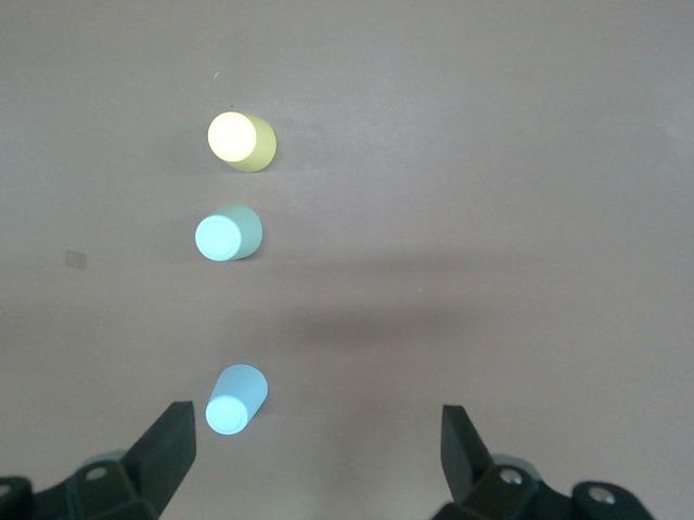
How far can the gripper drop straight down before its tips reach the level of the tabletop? The tips are 434 millimetres up.
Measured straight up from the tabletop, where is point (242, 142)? Its height is 81 millimetres.
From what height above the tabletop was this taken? It's 585 millimetres up.
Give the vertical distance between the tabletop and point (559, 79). It's 0 millimetres up.
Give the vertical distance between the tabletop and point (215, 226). It's 83 millimetres up.
